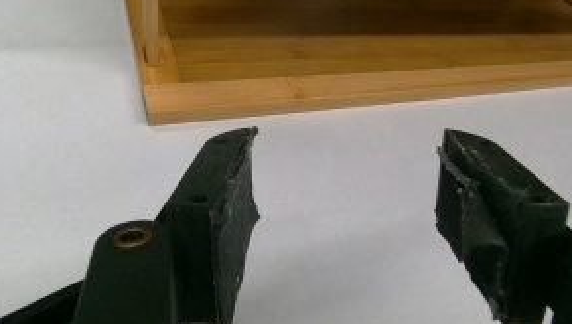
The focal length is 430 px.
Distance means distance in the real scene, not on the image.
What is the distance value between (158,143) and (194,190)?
13.7cm

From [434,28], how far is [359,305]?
0.808 ft

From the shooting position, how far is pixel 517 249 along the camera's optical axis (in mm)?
72

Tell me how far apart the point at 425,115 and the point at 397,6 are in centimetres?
12.9

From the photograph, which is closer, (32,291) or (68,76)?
(32,291)

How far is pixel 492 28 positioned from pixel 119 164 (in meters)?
0.322

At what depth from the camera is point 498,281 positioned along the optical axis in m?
0.076

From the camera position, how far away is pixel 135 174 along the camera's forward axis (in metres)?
0.193

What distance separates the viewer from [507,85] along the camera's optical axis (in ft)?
0.978

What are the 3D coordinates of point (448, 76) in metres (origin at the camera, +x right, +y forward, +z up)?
(0.111, 0.283, 0.058)

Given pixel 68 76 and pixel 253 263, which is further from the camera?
pixel 68 76

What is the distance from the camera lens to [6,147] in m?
0.190

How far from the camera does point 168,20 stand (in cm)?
26.8

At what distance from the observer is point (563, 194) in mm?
240

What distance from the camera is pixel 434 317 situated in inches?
6.89

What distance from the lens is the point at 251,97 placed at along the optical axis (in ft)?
0.752

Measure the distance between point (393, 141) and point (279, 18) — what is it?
0.402ft

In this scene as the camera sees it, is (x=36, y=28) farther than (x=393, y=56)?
No

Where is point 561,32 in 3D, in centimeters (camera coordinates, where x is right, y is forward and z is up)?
(25.9, 38.0, 12.1)

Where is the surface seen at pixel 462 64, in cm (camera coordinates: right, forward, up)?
(13.1, 30.5, 7.2)

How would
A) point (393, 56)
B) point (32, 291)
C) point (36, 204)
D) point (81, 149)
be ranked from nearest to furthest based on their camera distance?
point (32, 291)
point (36, 204)
point (81, 149)
point (393, 56)

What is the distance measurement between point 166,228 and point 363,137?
17.8 cm

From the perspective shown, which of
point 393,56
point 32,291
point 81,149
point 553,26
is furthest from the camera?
point 553,26
